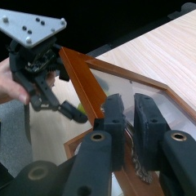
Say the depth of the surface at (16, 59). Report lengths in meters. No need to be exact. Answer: 0.24 meters
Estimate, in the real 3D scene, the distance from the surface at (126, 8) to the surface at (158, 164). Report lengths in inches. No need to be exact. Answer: 40 inches
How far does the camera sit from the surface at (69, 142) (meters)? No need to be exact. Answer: 0.29 meters
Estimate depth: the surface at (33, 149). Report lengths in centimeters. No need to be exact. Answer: 38 centimeters
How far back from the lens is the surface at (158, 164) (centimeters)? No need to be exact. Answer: 8 centimeters
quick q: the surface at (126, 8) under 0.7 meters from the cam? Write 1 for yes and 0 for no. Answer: 0
